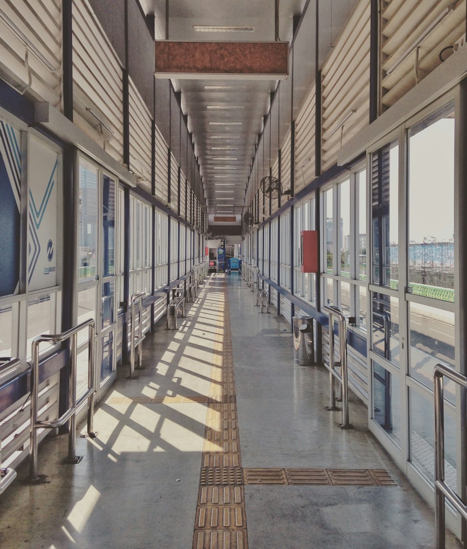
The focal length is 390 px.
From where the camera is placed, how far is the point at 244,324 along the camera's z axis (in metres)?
8.50

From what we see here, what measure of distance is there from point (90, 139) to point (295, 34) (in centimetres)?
495

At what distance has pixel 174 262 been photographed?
458 inches

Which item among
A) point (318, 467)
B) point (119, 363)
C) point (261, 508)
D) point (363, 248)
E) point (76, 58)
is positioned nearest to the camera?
point (261, 508)

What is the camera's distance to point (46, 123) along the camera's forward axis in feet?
8.16

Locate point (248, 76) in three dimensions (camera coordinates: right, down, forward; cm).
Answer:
(13, -177, 349)

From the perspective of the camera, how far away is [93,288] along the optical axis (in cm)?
409

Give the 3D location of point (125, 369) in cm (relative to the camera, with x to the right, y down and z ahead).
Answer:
(-143, 127, 516)

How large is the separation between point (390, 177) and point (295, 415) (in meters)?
2.25

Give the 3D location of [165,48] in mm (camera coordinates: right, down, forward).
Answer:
(-612, -2038, 3510)

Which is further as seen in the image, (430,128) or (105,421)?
(105,421)

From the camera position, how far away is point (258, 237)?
50.2ft

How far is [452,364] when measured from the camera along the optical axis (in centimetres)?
404

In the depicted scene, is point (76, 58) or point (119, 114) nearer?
point (76, 58)

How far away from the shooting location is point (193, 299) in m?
13.1

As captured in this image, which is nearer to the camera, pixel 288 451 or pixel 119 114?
pixel 288 451

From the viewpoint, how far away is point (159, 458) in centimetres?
281

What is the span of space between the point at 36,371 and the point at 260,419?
1989 millimetres

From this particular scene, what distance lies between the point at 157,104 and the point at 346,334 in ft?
19.3

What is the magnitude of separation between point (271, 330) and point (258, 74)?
532 cm

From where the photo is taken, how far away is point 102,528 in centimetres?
206

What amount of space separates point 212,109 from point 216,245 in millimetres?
21439

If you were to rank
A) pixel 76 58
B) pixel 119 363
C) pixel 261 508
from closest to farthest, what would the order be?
pixel 261 508 < pixel 76 58 < pixel 119 363
